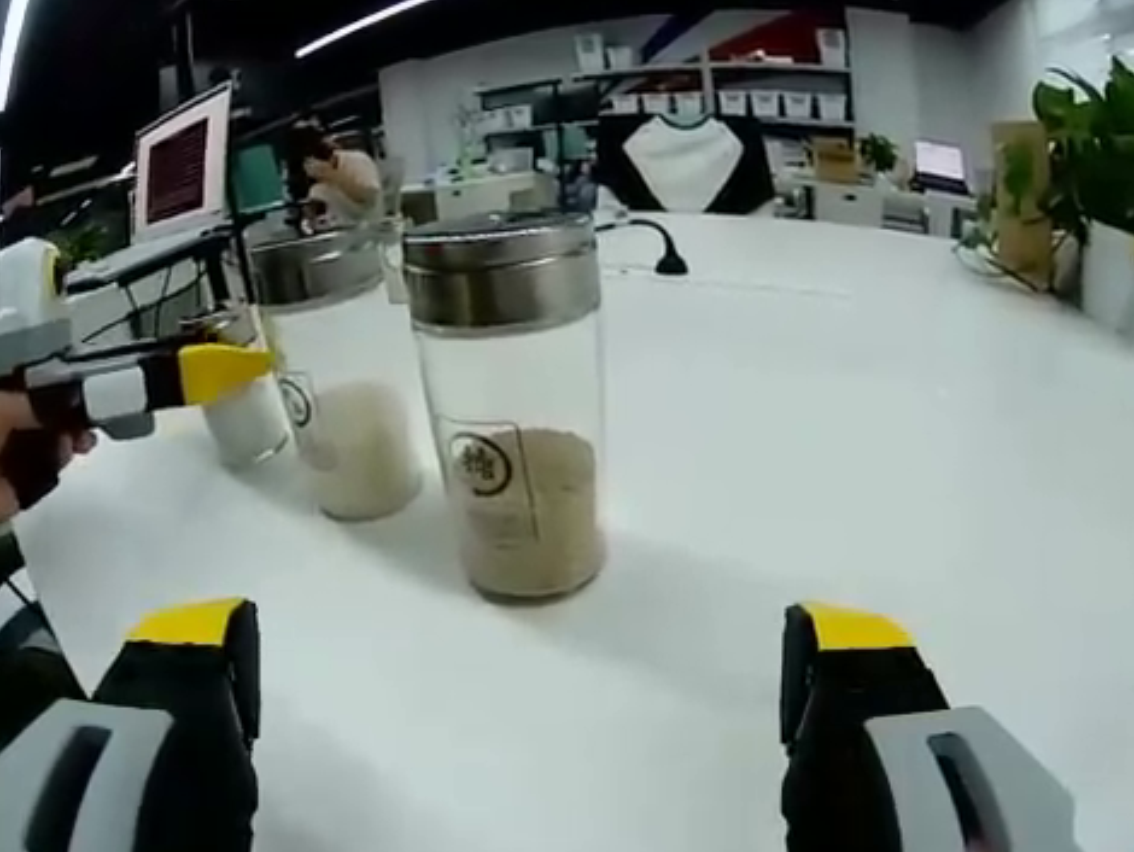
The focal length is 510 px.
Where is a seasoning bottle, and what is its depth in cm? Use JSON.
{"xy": [503, 286], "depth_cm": 11.7}
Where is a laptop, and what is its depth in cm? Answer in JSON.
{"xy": [179, 153], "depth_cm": 67.8}
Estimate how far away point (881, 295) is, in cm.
43.2
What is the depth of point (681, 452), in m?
0.235
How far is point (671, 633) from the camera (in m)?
0.142
